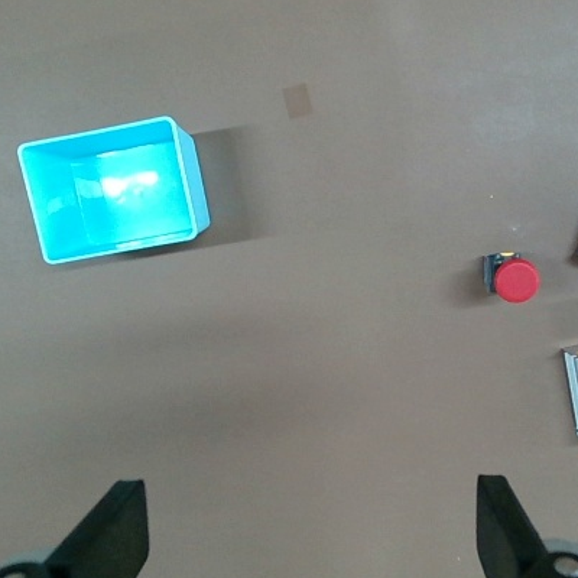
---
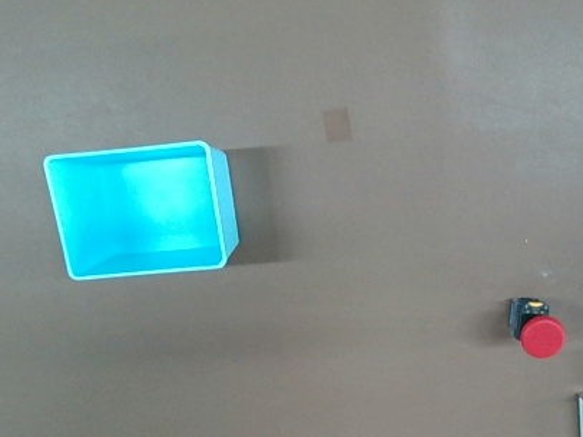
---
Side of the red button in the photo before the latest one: right.
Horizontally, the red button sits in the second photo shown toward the right.
